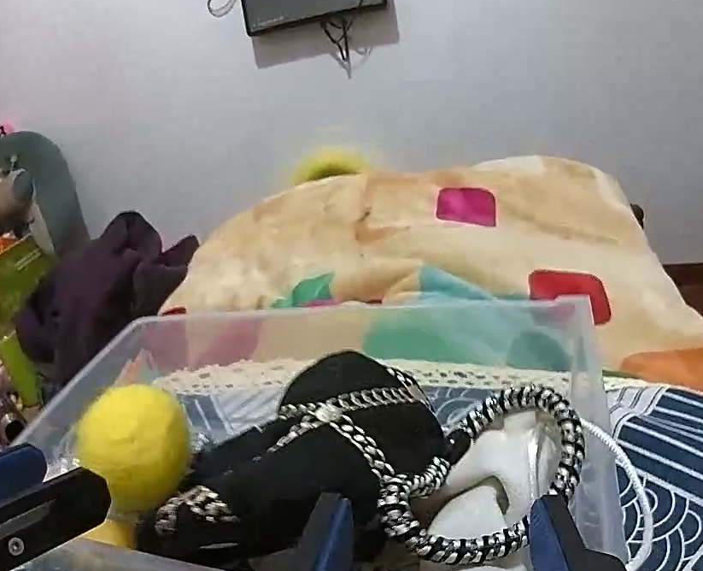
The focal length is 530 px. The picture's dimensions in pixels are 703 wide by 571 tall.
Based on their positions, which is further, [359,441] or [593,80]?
[593,80]

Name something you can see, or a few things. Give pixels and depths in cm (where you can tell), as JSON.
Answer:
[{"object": "black-and-white braided cord", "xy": [568, 450]}, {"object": "yellow felt ball", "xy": [134, 445], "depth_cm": 17.4}, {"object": "clear plastic bin", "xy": [589, 364]}]

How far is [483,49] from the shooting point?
135.5cm

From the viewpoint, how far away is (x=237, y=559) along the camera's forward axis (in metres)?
0.128

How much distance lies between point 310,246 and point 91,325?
342 millimetres

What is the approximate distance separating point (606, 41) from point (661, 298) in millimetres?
1139

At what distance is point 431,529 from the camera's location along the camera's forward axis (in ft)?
0.429

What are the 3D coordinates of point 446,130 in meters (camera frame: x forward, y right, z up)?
(1.474, 0.258, 0.455)

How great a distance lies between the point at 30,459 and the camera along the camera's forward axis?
0.174 meters

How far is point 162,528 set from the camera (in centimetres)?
12.6

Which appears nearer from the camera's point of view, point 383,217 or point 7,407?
point 383,217

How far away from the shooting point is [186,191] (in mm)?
1652

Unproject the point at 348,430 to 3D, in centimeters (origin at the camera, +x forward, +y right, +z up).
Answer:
(14.7, -0.1, -4.1)

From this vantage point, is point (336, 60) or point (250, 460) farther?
point (336, 60)

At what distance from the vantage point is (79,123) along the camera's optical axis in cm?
158.6

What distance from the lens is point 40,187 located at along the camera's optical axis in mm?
1541

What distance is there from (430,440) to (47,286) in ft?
3.202

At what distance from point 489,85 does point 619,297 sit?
107.5cm
